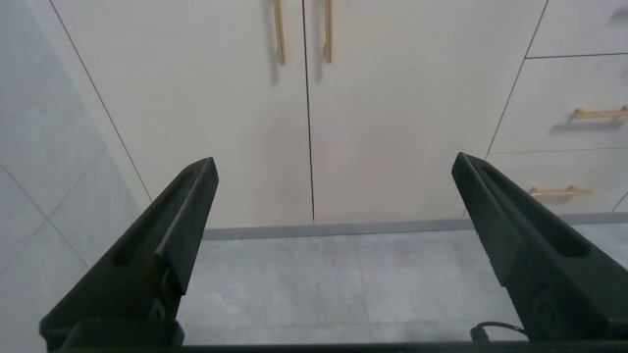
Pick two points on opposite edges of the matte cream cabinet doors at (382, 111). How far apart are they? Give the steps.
Physical size: about 40.7 cm
Edge pixels: (311, 111), (501, 111)
Size in the image = 501 - 311 = 190 px
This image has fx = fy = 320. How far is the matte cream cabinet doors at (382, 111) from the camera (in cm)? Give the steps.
Distance = focal length * physical size / size in the image = 320 * 40.7 / 190 = 68.5 cm
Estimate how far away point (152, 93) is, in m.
0.624
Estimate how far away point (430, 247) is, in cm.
95.4
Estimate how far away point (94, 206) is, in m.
0.654
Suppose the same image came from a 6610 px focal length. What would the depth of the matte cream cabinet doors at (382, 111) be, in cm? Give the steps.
Distance = focal length * physical size / size in the image = 6610 * 40.7 / 190 = 1415.9 cm
